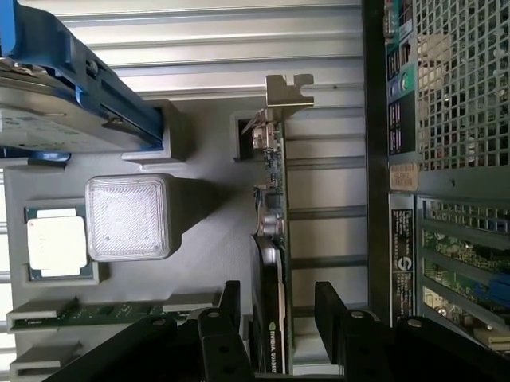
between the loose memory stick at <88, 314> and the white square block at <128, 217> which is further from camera the loose memory stick
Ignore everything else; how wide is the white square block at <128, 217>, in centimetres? 2.7 cm
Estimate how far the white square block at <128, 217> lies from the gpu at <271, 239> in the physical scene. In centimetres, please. 9.1 cm
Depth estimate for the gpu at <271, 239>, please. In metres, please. 0.174 m
